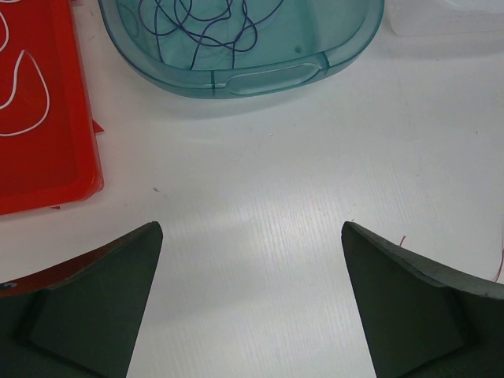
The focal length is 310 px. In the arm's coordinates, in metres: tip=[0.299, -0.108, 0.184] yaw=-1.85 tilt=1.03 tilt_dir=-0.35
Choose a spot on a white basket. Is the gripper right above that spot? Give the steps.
White basket: pixel (413, 17)
Spot straight below the gripper: (233, 234)
Gap right in the picture ≈ 0.188 m
Gap up in the picture ≈ 0.229 m
Picture right, in the arm's axes = (cos(yaw), sin(yaw)) = (cos(-1.85), sin(-1.85)) = (-0.276, -0.961)
Picture up, in the arm's axes = (-sin(yaw), cos(yaw)) = (0.961, -0.276)
Move = gap right × picture right + gap up × picture up = 0.188 × (-0.276, -0.961) + 0.229 × (0.961, -0.276) = (0.168, -0.244) m
Goal = tip + move = (0.299, -0.108) + (0.168, -0.244) = (0.467, -0.352) m
Distance to move = √(0.168² + (-0.244)²) = 0.296 m
Lined up (within 0.02 m)? 0.296 ≥ 0.02, so no
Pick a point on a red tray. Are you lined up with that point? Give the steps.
Red tray: pixel (50, 165)
Spot straight below the gripper: (233, 234)
Gap right in the picture ≈ -0.181 m
Gap up in the picture ≈ 0.067 m
Picture right, in the arm's axes = (cos(yaw), sin(yaw)) = (cos(-1.85), sin(-1.85)) = (-0.276, -0.961)
Picture up, in the arm's axes = (-sin(yaw), cos(yaw)) = (0.961, -0.276)
Move = gap right × picture right + gap up × picture up = -0.181 × (-0.276, -0.961) + 0.067 × (0.961, -0.276) = (0.114, 0.155) m
Goal = tip + move = (0.299, -0.108) + (0.114, 0.155) = (0.413, 0.047) m
Distance to move = √(0.114² + 0.155²) = 0.192 m
Lined up (within 0.02 m)? 0.192 ≥ 0.02, so no
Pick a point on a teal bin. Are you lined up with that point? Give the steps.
Teal bin: pixel (309, 39)
Spot straight below the gripper: (233, 234)
Gap right in the picture ≈ 0.086 m
Gap up in the picture ≈ 0.225 m
Picture right, in the arm's axes = (cos(yaw), sin(yaw)) = (cos(-1.85), sin(-1.85)) = (-0.276, -0.961)
Picture up, in the arm's axes = (-sin(yaw), cos(yaw)) = (0.961, -0.276)
Move = gap right × picture right + gap up × picture up = 0.086 × (-0.276, -0.961) + 0.225 × (0.961, -0.276) = (0.192, -0.145) m
Goal = tip + move = (0.299, -0.108) + (0.192, -0.145) = (0.491, -0.253) m
Distance to move = √(0.192² + (-0.145)²) = 0.241 m
Lined up (within 0.02 m)? 0.241 ≥ 0.02, so no
